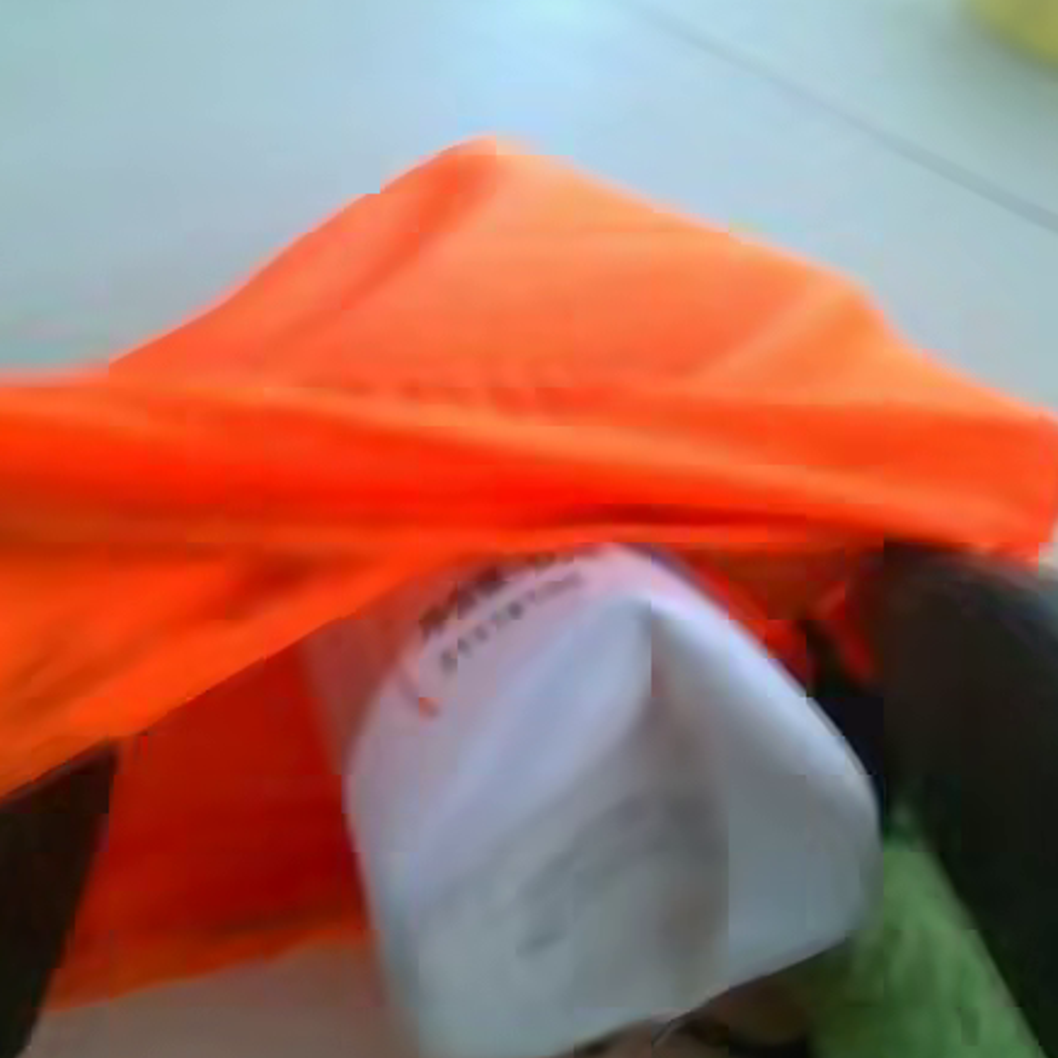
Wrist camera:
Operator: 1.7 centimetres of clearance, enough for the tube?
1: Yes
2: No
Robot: 2
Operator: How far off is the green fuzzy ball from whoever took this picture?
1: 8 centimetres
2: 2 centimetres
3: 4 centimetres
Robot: 1
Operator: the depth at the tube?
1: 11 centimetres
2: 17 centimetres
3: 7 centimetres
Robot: 3
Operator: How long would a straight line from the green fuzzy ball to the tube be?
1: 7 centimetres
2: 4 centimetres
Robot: 2
